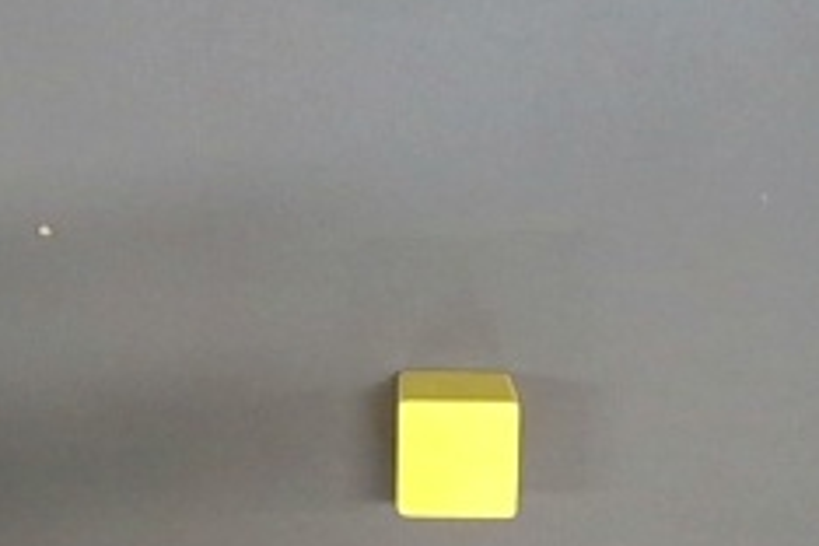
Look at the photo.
Does the yellow block near 453,414 have a width larger than 9.4 centimeters? Answer yes or no.
No
